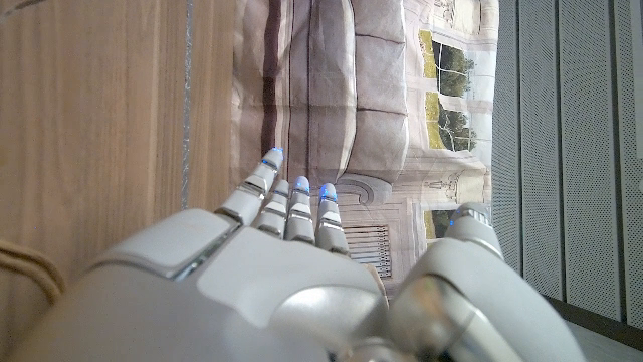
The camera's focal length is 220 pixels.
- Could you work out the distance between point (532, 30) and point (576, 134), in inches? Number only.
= 23.4
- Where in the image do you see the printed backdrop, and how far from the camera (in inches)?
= (332, 92), 21.9 inches
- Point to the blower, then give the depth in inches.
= not in view
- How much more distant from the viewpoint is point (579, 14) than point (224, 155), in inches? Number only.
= 23.8
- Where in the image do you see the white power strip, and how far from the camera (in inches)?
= no white power strip in view
